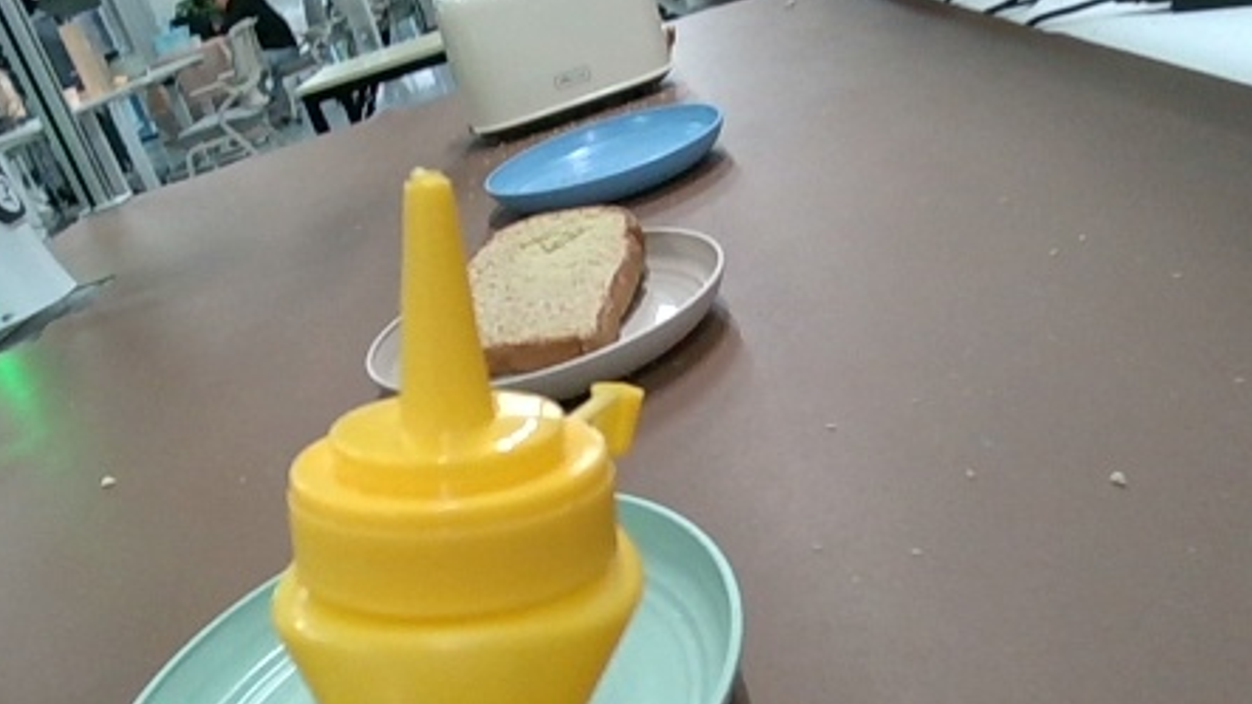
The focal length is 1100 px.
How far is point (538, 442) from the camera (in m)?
0.124
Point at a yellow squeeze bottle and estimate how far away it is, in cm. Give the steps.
Position in the image: (459, 589)
Edges: (274, 598), (591, 691)
Apparent size = sqrt((591 - 274)^2 + (691 - 598)^2) = 330 px
Physical size: about 3.8 cm
Depth = focal length * physical size / apparent size = 1100 * 3.8 / 330 = 12.7 cm
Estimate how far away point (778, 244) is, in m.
0.635
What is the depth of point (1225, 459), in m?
0.340
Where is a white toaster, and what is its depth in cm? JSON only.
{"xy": [555, 35], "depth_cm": 112.3}
